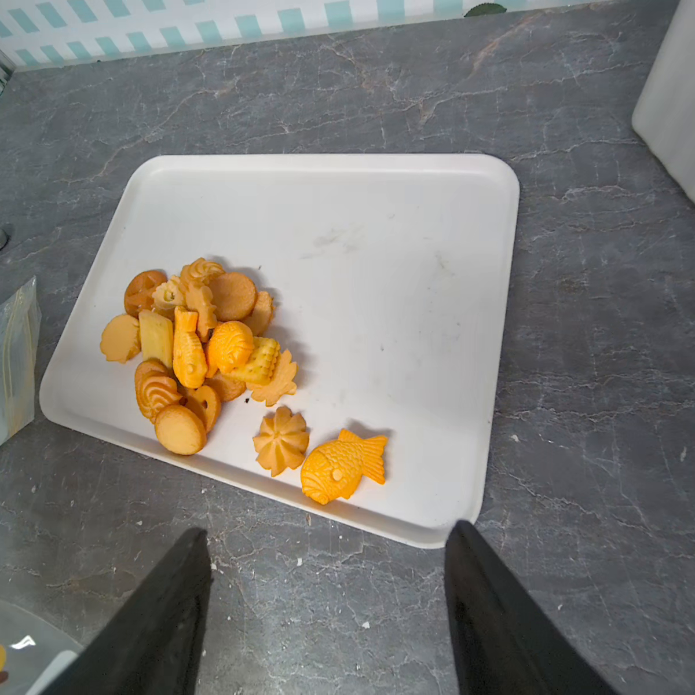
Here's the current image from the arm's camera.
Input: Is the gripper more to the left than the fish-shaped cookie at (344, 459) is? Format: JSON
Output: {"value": true}
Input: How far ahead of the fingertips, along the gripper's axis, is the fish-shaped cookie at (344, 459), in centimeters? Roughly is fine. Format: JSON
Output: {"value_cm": 14}
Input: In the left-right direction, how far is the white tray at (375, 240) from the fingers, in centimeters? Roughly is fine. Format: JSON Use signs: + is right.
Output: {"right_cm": 4}
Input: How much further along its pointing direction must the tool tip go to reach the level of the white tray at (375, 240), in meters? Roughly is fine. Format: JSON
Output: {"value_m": 0.26}
